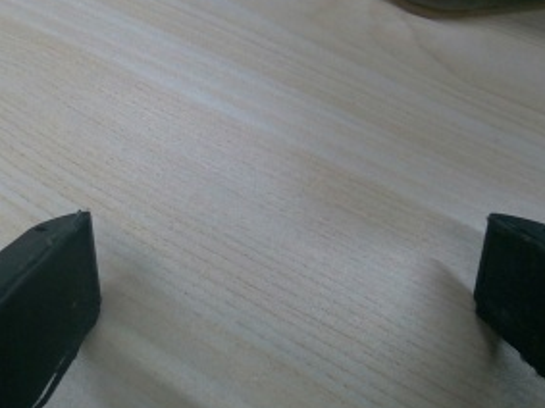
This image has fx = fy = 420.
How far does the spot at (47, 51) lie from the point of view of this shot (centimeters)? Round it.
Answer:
approx. 13 cm
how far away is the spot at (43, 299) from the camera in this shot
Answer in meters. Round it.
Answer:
approx. 0.06 m
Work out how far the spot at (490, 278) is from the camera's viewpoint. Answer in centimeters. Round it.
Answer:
approx. 8 cm
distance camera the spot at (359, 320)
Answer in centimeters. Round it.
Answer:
approx. 10 cm
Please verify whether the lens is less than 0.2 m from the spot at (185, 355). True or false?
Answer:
true
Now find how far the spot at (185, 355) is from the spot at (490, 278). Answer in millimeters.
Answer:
approx. 66 mm
